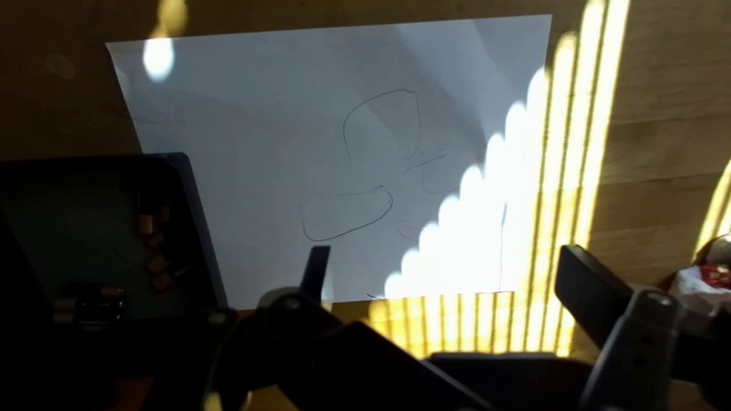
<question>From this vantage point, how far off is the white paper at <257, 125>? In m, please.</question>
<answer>Looks like 0.284 metres.</answer>
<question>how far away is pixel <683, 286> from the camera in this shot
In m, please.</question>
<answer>Around 0.348 metres.</answer>
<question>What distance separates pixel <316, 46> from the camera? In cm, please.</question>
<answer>Estimated at 26.1 centimetres.</answer>
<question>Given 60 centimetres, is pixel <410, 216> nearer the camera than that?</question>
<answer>yes</answer>
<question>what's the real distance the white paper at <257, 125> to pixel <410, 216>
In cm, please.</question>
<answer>Roughly 13.0 centimetres.</answer>
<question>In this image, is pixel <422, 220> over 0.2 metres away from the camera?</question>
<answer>yes</answer>
